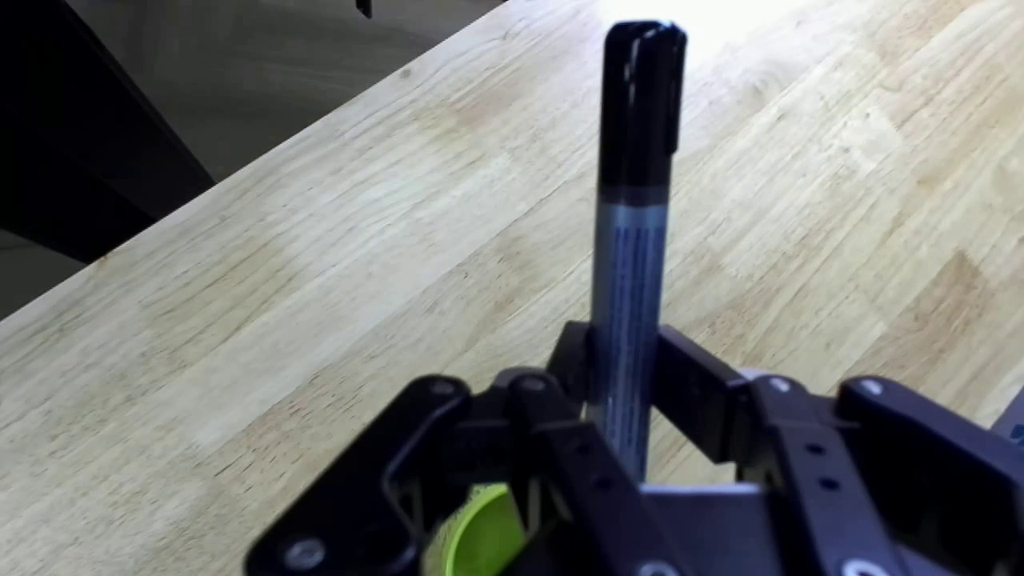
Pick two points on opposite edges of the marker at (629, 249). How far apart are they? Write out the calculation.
Real size ≈ 1.8 cm
Endpoints: (594, 247), (665, 253)
Apparent size = sqrt((665 - 594)^2 + (253 - 247)^2) = 71 px
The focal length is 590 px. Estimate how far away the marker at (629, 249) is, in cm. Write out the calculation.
Depth = focal length * real size / apparent size = 590 * 1.8 / 71 = 15.0 cm
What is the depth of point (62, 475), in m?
0.34
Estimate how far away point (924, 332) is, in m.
0.49
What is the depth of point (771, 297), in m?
0.46
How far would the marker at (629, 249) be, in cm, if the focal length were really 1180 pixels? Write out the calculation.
Depth = focal length * real size / apparent size = 1180 * 1.8 / 71 = 29.9 cm
